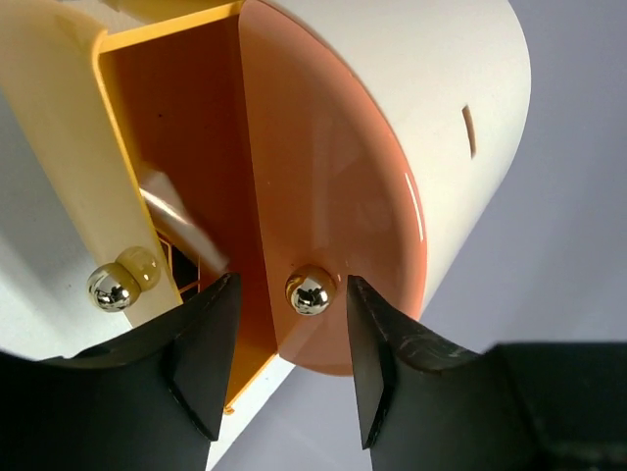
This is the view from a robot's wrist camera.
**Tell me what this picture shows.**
Two dark gripper fingers are in front of a glossy, rounded, cream and orange container that is partly open and has shiny ball-shaped knobs.

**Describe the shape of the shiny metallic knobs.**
The knobs are round, like small balls.

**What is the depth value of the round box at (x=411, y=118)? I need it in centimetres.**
13.2

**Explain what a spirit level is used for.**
A spirit level is used to check whether a surface is perfectly horizontal or vertical.

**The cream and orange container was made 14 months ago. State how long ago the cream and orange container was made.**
It was made 14 months ago.

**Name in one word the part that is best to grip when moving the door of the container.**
Knob

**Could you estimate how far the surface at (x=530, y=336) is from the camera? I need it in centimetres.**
55.8

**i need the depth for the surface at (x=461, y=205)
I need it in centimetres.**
16.8

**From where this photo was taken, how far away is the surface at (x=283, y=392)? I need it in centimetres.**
81.5

